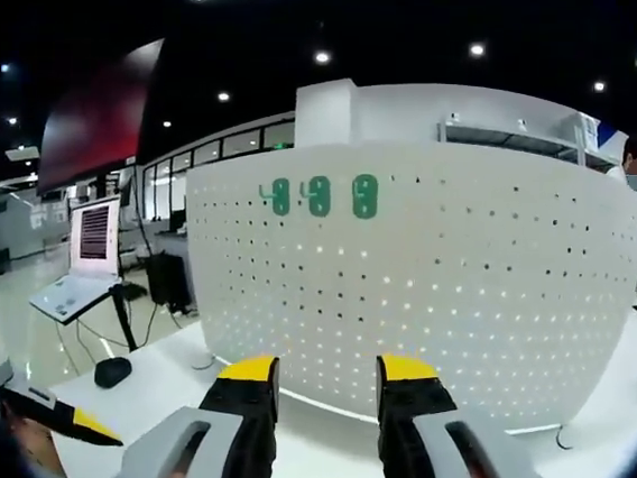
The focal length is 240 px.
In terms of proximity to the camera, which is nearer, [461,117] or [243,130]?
[461,117]

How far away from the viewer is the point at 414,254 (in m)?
0.22

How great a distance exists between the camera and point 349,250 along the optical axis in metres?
0.25

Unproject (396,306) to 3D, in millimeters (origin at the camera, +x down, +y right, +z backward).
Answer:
(72, 82, -235)

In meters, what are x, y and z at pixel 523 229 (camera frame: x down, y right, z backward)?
(-0.011, 0.195, -0.164)

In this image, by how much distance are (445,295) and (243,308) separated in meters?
0.28

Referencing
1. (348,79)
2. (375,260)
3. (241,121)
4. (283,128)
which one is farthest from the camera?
(241,121)

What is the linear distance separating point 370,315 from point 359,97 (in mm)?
2962

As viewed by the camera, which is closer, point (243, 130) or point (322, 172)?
point (322, 172)

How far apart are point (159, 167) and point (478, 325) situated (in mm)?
6680

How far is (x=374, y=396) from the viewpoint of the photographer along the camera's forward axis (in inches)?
10.32

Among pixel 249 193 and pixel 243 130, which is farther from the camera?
pixel 243 130

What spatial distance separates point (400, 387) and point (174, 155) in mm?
6328

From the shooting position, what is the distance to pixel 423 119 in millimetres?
2238

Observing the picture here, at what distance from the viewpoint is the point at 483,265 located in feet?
0.62

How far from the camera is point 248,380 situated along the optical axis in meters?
0.08

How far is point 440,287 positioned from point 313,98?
2.89 meters

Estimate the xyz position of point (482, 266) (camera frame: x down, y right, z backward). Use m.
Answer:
(0.025, 0.159, -0.189)

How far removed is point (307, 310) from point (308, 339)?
44 mm

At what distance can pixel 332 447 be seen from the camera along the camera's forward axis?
226mm

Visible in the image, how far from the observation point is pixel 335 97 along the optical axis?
7.832 feet

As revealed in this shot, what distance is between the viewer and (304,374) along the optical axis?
1.011ft

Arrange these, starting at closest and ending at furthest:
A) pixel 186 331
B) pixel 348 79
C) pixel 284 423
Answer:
pixel 284 423 → pixel 186 331 → pixel 348 79
